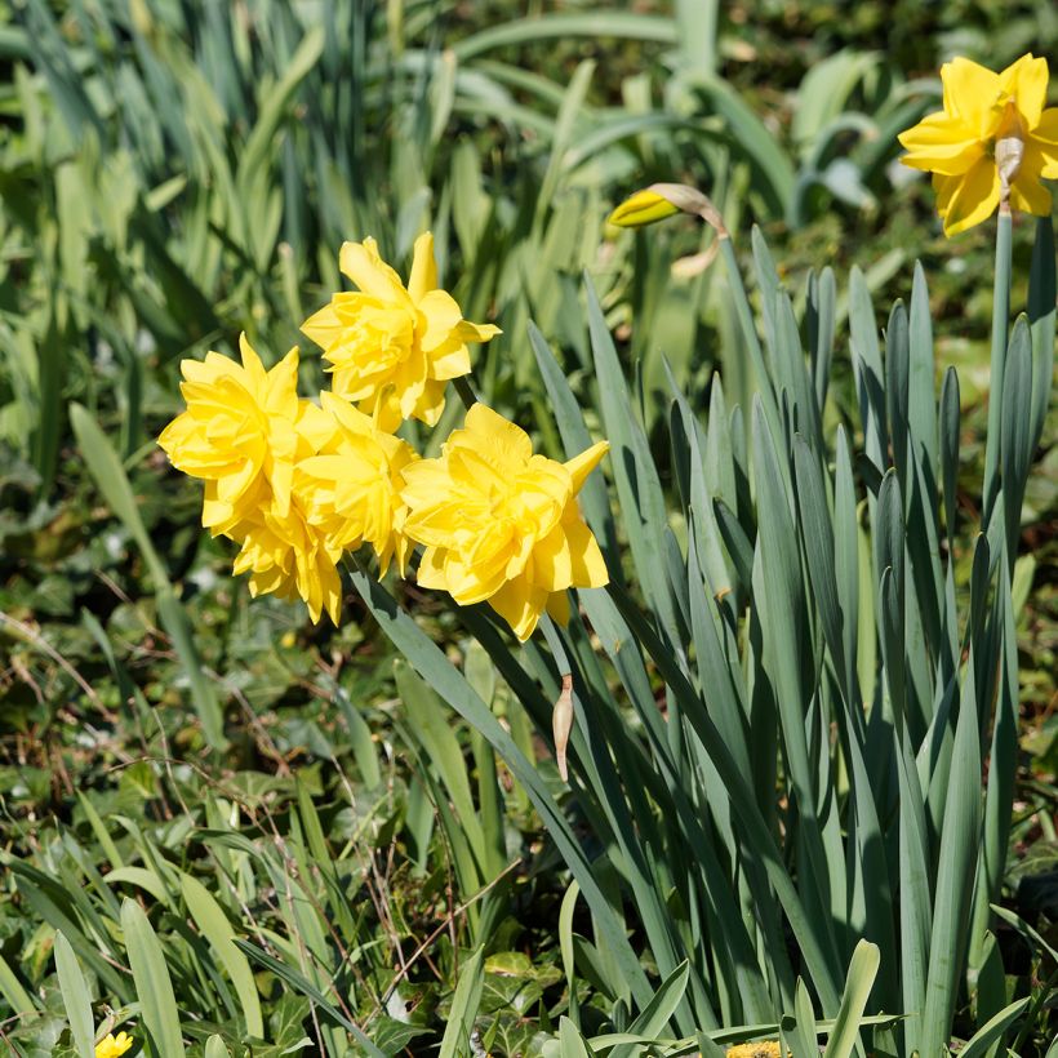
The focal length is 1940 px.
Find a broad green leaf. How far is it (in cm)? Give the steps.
Location: (225, 950)
Opposite edges: (189, 875), (263, 1036)
Size in pixels = √((263 − 189)² + (1036 − 875)²) = 177 px
Real size ≈ 7.7 cm
Distance from the camera = focal length × real size ÷ size in pixels = 1940 × 7.7 ÷ 177 = 84.4 cm
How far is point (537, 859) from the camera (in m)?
0.935
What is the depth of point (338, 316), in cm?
70.3
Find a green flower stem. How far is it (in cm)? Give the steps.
Location: (999, 356)
Opposite edges: (986, 524), (1004, 204)
Size in pixels = √((1004 − 986)² + (524 − 204)²) = 321 px
Real size ≈ 13.5 cm
Distance from the camera = focal length × real size ÷ size in pixels = 1940 × 13.5 ÷ 321 = 81.6 cm
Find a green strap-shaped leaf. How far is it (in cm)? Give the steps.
Location: (507, 751)
Opposite edges: (360, 569), (647, 999)
Size in pixels = √((647 − 360)² + (999 − 569)²) = 517 px
Real size ≈ 19.7 cm
Distance from the camera = focal length × real size ÷ size in pixels = 1940 × 19.7 ÷ 517 = 73.9 cm
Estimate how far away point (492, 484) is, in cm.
65.2
